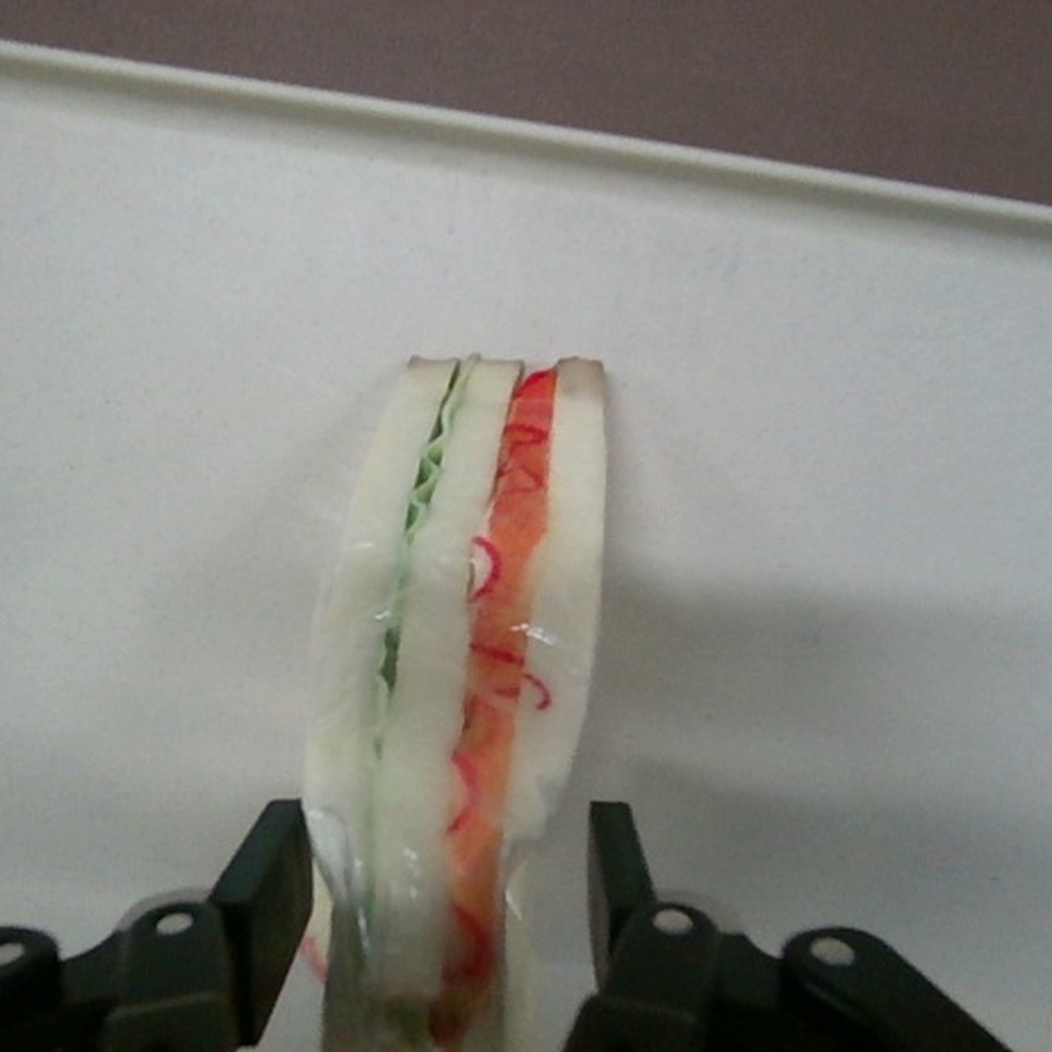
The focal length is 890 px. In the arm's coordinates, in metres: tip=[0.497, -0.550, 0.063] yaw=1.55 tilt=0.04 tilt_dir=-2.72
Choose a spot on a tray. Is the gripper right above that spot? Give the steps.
Tray: at (110, 306)
Going straight down, the gripper lands at: (453, 841)
Error right in the image ≈ -0.084 m
Error up in the image ≈ 0.106 m
Image right, in the arm's axes = (cos(yaw), sin(yaw)) = (cos(1.55), sin(1.55)) = (0.021, 1.000)
Image up, in the arm's axes = (-sin(yaw), cos(yaw)) = (-1.000, 0.021)
Move = error right × image right + error up × image up = -0.084 × (0.021, 1.000) + 0.106 × (-1.000, 0.021) = (-0.108, -0.082) m
New position = tip + move = (0.497, -0.550) + (-0.108, -0.082) = (0.389, -0.632) m
Length of the move = √((-0.108)² + (-0.082)²) = 0.136 m
Lined up (within 0.02 m)? 0.136 ≥ 0.02, so no
